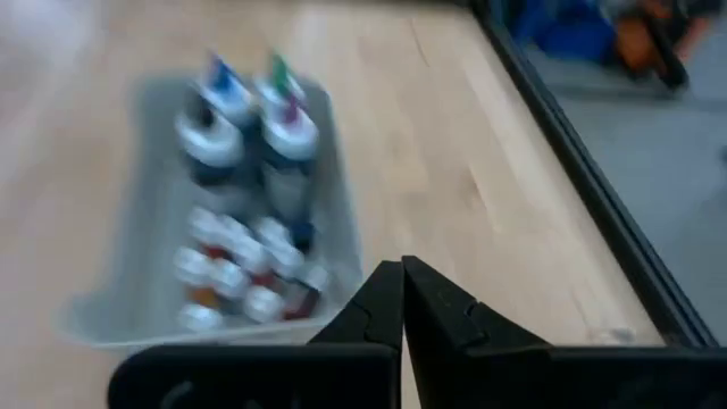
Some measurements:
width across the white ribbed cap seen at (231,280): 2.4 centimeters
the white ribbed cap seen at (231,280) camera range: 22.1 centimeters
